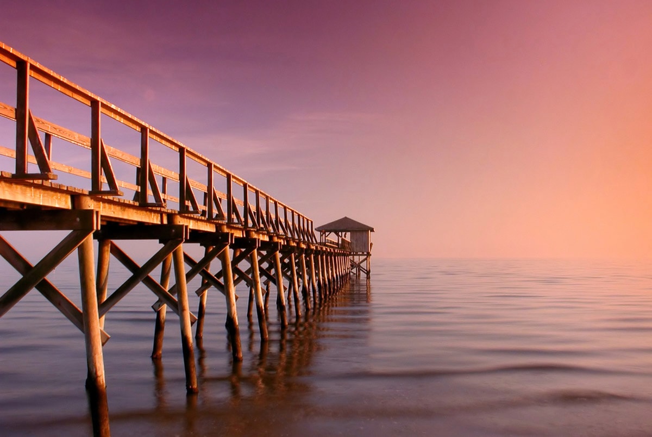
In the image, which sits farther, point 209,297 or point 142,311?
point 209,297

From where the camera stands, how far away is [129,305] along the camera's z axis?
26641 mm

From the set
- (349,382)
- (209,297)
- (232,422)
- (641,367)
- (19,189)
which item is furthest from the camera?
(209,297)

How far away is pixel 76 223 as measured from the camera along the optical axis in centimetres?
639

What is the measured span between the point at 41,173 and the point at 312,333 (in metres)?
12.0

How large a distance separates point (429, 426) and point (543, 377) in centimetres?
430

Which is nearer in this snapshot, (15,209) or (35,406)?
(15,209)

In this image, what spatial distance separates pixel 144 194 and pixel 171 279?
60.9 m

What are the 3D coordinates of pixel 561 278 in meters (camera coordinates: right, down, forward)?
(23.04, 5.82, 57.34)

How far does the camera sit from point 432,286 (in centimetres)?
4181

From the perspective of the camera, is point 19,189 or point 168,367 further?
point 168,367

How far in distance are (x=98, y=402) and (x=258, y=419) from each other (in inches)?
92.2

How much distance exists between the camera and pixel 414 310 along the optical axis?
2423 cm

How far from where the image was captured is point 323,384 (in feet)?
33.8

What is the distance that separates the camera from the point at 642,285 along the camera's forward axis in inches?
1756

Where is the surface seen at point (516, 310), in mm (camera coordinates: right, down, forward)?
(7935, 3815, 24422)

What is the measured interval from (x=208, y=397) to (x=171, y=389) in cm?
83

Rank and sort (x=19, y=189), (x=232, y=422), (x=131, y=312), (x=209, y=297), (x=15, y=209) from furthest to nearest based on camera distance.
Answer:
1. (x=209, y=297)
2. (x=131, y=312)
3. (x=232, y=422)
4. (x=15, y=209)
5. (x=19, y=189)

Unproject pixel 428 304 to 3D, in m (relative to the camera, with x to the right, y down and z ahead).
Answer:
(4.79, 3.98, 27.27)

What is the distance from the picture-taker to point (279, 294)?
17078 mm

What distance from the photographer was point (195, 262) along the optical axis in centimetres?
1345

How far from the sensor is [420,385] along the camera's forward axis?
1041cm

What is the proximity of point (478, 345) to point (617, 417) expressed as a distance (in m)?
6.34
